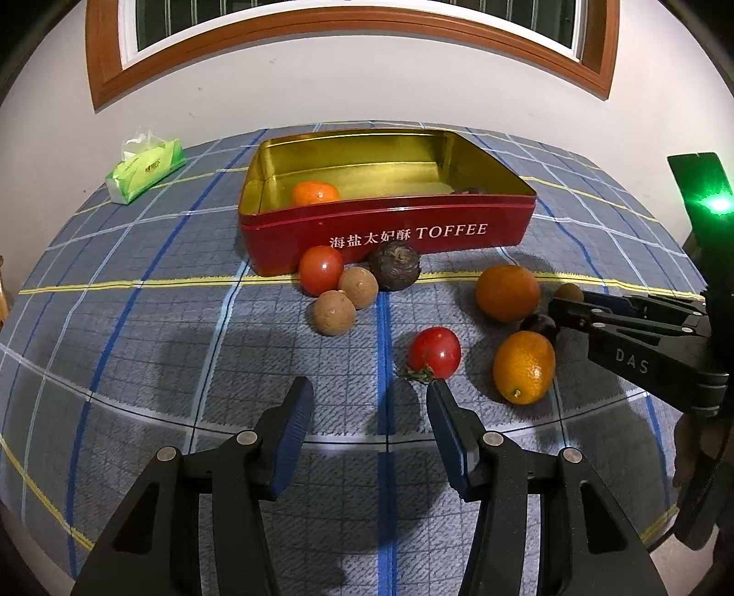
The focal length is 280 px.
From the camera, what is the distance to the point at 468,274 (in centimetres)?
19.7

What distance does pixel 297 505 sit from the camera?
0.104 metres

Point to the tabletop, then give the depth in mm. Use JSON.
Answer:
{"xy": [137, 321], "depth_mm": 165}

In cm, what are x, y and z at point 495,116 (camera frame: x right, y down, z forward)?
(33.8, -52.0, 56.9)

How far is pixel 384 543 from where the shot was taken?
0.094 metres

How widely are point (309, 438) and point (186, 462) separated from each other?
7.0 centimetres

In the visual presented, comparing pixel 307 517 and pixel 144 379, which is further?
pixel 144 379

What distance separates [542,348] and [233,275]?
0.208 meters

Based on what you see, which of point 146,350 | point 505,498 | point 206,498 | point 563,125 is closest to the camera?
point 505,498

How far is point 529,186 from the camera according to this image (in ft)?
0.659

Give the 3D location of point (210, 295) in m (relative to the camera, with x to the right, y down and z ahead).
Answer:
(-0.115, -0.010, 0.181)

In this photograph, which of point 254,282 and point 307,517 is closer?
point 307,517

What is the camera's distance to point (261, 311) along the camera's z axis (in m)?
0.174

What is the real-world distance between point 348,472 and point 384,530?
33mm

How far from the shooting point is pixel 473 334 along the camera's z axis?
0.166m

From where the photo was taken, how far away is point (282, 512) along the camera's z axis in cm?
10.1

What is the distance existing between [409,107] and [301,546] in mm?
774

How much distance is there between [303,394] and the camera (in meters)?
0.102
